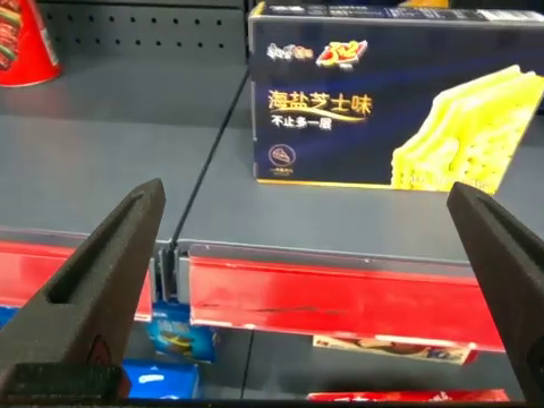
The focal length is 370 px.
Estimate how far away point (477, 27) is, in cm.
18.8
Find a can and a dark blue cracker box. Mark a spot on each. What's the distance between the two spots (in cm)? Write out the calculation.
Can: pixel (3, 24), depth ≈ 34.2 cm
Dark blue cracker box: pixel (399, 90), depth ≈ 21.0 cm
Difference in the image plane ≈ 33.9 cm
Depth difference = 34.2 − 21.0 = 13.2 cm
Straight-line distance = √(difference in the image plane² + depth difference²) = √(33.9² + 13.2²) = 36.4 cm
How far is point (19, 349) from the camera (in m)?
0.065
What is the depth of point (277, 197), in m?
0.248
